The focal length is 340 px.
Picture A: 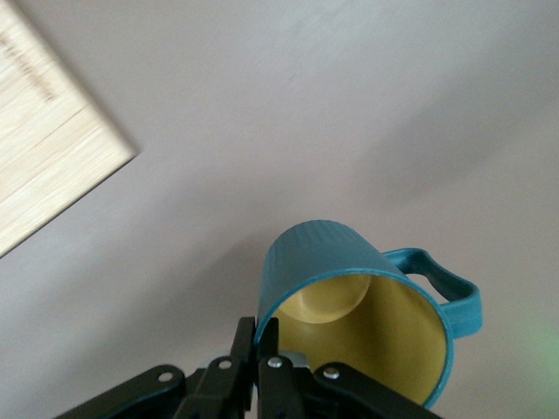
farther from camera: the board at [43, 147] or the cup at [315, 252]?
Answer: board
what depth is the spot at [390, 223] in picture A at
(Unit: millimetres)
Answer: 390
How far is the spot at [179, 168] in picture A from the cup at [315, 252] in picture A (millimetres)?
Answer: 252
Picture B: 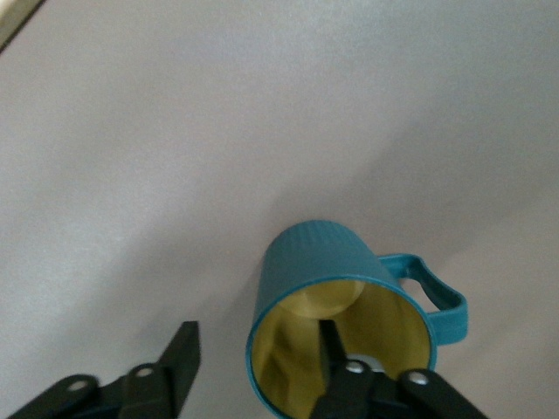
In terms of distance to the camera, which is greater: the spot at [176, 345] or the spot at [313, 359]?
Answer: spot at [313, 359]
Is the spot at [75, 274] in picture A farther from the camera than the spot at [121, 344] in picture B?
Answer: Yes.
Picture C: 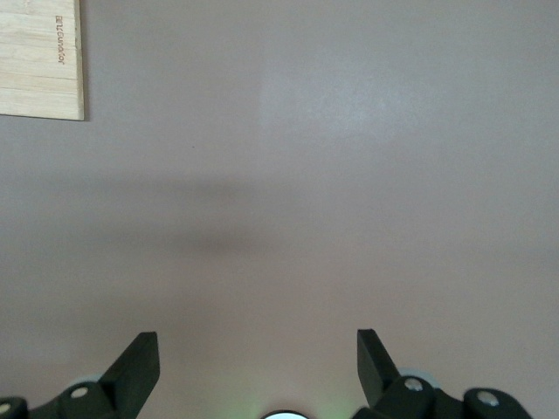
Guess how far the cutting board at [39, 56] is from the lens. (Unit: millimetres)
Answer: 527
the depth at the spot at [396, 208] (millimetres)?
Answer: 595
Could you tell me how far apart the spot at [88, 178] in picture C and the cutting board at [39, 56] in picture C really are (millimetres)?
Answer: 201
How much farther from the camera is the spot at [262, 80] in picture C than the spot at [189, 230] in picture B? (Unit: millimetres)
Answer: 329
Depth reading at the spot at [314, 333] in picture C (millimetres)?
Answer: 648
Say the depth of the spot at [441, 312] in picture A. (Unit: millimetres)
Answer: 136
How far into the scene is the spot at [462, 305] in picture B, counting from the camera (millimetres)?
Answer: 158
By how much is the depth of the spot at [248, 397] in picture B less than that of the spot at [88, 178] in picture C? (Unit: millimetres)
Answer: 341
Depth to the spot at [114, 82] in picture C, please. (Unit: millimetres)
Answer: 552
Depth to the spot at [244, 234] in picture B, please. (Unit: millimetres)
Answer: 223
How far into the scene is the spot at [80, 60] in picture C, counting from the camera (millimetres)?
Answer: 537
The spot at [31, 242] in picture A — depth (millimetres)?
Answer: 374
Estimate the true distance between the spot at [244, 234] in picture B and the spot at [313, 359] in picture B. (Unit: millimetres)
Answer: 87
